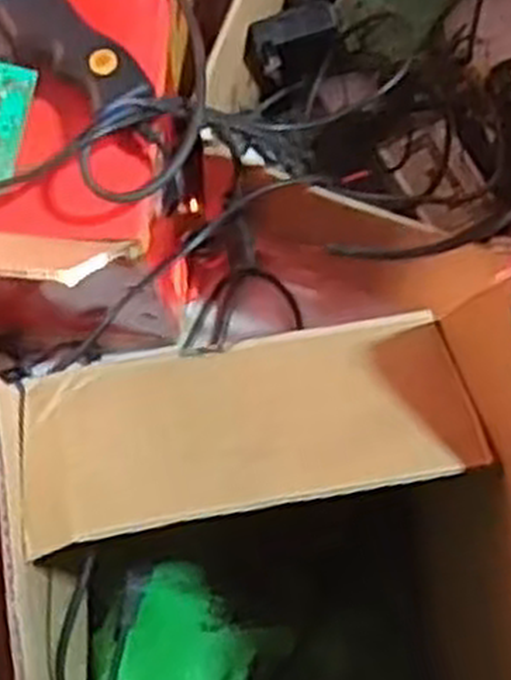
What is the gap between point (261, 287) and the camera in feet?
2.840

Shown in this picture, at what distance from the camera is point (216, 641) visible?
0.646 meters

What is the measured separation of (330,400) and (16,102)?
25.2 cm

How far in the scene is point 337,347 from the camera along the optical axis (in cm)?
54.5

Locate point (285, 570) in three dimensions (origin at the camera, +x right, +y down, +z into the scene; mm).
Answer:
(21, 158, 715)

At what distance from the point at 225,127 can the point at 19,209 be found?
14.6 cm

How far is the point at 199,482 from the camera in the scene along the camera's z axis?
19.17 inches

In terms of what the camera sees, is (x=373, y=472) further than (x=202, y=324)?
No

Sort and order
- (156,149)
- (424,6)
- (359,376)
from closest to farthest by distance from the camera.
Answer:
(359,376)
(156,149)
(424,6)

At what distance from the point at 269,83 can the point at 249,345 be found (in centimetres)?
33.9

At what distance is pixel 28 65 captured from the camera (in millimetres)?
593

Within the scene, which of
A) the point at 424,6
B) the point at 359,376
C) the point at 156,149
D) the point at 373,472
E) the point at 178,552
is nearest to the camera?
the point at 373,472

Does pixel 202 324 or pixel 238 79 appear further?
pixel 202 324

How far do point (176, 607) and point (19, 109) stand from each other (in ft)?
1.051

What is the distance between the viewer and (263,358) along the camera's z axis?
21.52 inches

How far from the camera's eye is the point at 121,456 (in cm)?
50.6

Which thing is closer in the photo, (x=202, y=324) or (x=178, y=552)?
(x=178, y=552)

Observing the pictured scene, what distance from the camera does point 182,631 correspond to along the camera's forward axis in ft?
2.128

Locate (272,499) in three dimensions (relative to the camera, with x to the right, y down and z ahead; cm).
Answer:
(0.8, 7.2, 47.3)

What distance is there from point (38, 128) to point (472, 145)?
0.372 meters

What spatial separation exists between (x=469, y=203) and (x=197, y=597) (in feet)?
1.186

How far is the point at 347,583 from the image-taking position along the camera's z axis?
706 millimetres

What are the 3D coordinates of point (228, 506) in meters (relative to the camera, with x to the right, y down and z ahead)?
(-0.012, 0.075, 0.473)
